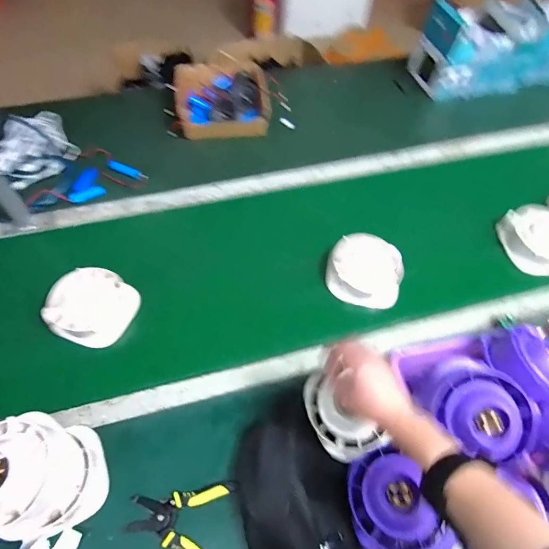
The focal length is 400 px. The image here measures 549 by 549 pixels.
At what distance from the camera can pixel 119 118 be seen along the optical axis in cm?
103.4

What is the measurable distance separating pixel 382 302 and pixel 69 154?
0.778m

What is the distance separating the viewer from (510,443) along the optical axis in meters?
0.515

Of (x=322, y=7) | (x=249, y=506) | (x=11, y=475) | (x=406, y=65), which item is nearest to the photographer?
(x=11, y=475)

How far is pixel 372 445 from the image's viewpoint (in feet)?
1.816

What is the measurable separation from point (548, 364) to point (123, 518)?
65.4 centimetres

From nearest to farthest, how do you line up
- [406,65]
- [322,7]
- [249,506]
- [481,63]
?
[249,506]
[481,63]
[406,65]
[322,7]

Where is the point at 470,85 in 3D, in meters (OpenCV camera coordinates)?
(0.516, -0.497, 1.063)

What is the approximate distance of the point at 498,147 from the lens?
1.022 m

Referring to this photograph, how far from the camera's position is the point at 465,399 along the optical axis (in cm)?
52.7

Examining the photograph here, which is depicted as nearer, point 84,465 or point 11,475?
point 11,475

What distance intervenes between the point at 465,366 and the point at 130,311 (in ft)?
1.872

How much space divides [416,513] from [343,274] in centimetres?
41.5

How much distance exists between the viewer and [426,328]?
739 millimetres

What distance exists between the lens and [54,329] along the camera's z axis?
0.706 m

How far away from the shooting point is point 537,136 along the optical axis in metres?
1.033

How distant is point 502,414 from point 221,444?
396mm

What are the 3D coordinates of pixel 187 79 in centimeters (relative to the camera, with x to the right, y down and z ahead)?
(-21.0, -46.7, 96.4)

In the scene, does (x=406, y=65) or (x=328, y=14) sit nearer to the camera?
(x=406, y=65)

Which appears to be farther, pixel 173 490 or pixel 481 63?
pixel 481 63

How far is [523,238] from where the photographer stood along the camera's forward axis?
0.847 m

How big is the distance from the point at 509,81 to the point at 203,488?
1245 mm

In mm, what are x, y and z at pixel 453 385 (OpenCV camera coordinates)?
(240, 149, 540)
